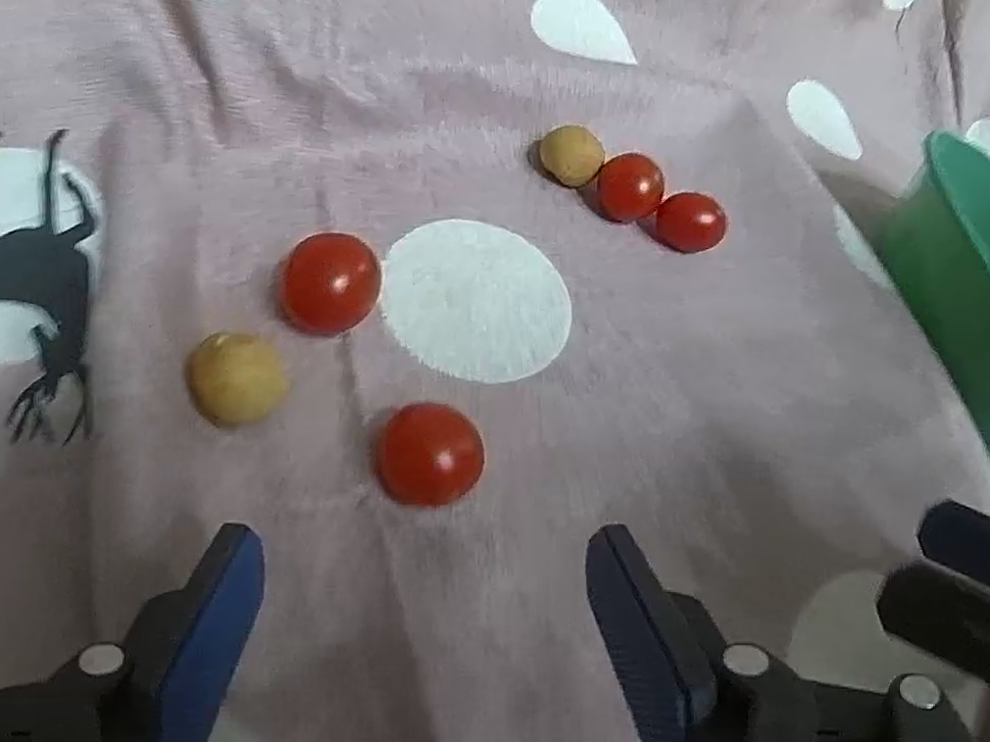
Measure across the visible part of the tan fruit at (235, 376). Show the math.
True span ≈ 2.7 cm
Edges: (224, 332), (248, 426)
Apparent span = √((248 - 224)² + (426 - 332)²) = 97 px
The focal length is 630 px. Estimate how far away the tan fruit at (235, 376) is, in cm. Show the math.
Depth = focal length × true span / apparent span = 630 × 2.7 / 97 = 17.5 cm
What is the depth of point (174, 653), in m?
0.077
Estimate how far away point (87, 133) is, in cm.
17.6
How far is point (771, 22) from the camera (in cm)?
32.6
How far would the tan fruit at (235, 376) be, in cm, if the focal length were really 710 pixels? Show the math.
Depth = focal length × true span / apparent span = 710 × 2.7 / 97 = 19.8 cm
